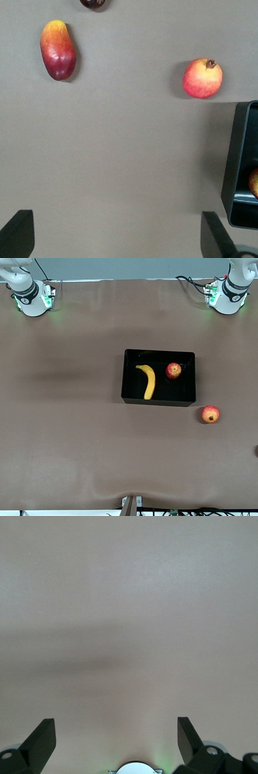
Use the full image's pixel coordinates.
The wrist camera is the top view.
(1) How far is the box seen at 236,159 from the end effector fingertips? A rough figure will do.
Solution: About 44 cm.
